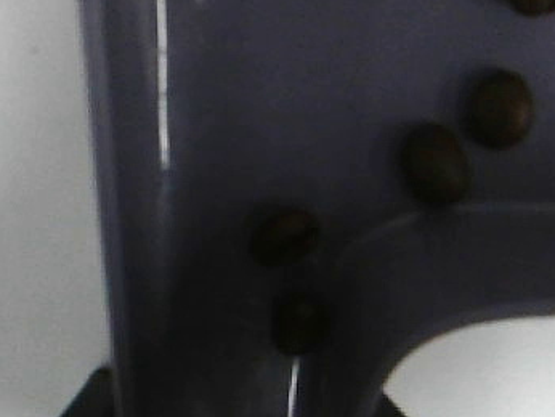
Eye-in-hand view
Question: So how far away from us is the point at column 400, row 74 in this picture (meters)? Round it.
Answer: Approximately 0.12 m.

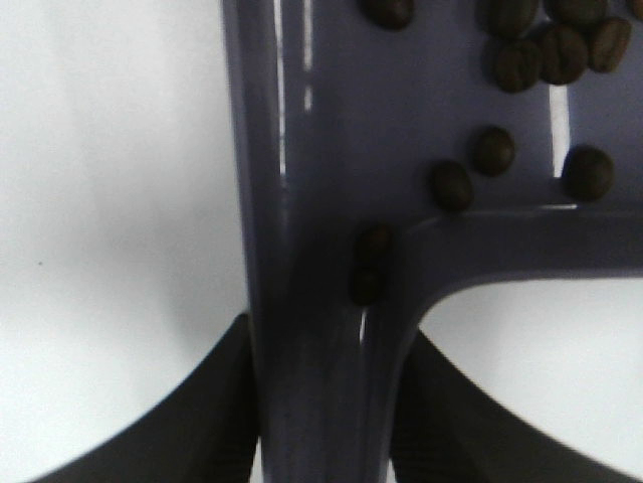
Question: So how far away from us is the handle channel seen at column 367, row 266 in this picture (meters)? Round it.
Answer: Approximately 0.13 m.

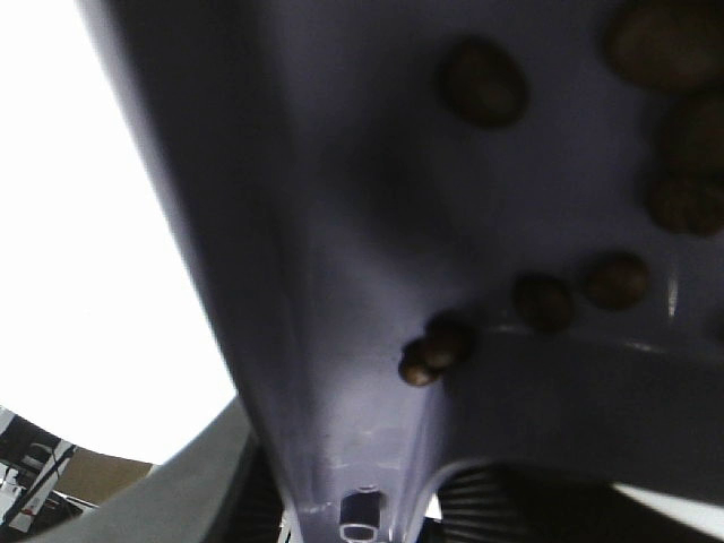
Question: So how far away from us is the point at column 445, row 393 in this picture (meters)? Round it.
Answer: Approximately 0.10 m.

